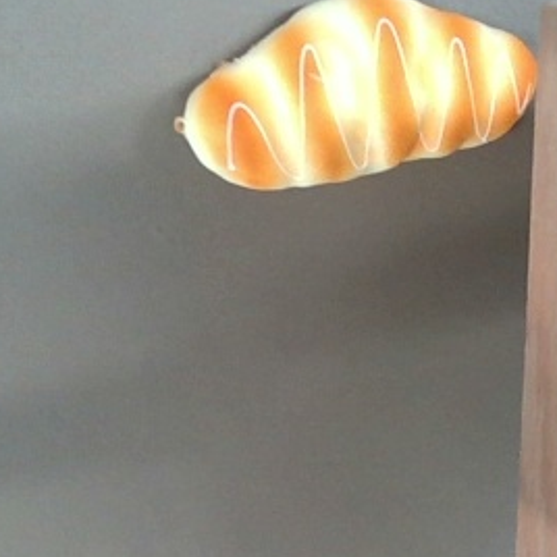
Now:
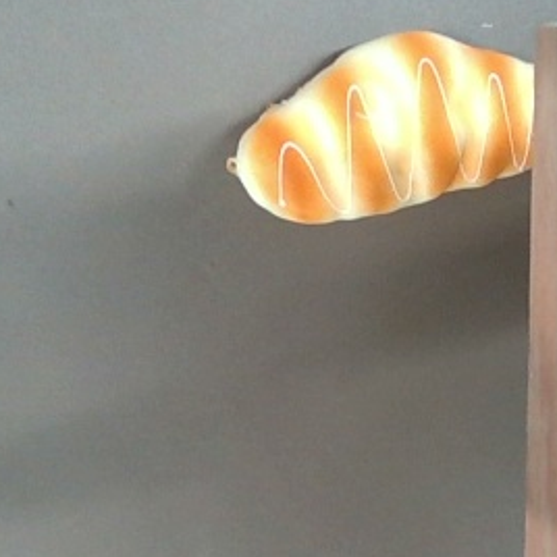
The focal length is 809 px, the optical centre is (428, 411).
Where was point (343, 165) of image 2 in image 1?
[297, 129]
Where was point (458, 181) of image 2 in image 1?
[417, 150]
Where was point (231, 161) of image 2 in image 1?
[179, 120]
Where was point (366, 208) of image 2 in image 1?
[321, 176]
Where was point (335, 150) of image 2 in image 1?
[288, 113]
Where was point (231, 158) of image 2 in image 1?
[179, 118]
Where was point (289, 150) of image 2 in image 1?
[239, 111]
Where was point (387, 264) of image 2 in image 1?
[344, 235]
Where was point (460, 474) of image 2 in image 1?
[417, 453]
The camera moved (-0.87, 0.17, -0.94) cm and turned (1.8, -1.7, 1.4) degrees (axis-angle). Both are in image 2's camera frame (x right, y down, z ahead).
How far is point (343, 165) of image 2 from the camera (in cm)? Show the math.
Match in image 1: (297, 129)
Lens distortion: small
Without the rotation = (297, 129) rotated by (-1.8, 1.7, -1.4) degrees = (316, 161)
Shift in x = 316 - 343 = -27 px
Pixels from centre = 316 - 428 = -112 px
Depth = (focal length * move right - pixels from centre * move ahead) / shift = (809 * (-0.87) - (-112) * (-0.94)) / (-27) = (-703.83 - 105.28) / (-27) = -809.11 / (-27) = 30.0 cm
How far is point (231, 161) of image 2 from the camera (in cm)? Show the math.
Match in image 1: (179, 120)
Lens distortion: small
Without the rotation = (179, 120) rotated by (-1.8, 1.7, -1.4) degrees = (201, 157)
Shift in x = 201 - 231 = -30 px
Pixels from centre = 201 - 428 = -227 px
Depth = (focal length * move right - pixels from centre * move ahead) / shift = (809 * (-0.87) - (-227) * (-0.94)) / (-30) = (-703.83 - 213.38) / (-30) = -917.21 / (-30) = 30.6 cm
